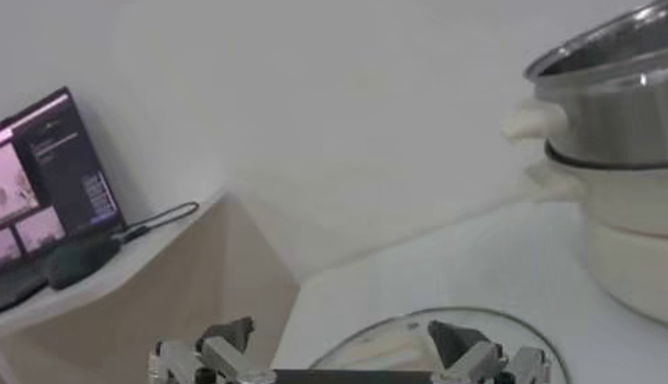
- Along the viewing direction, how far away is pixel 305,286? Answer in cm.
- 76.5cm
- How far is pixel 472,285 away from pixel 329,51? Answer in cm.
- 39.6cm
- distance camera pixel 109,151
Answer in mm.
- 793mm
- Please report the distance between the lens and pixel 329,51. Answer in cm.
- 69.5cm
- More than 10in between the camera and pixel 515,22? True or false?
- True
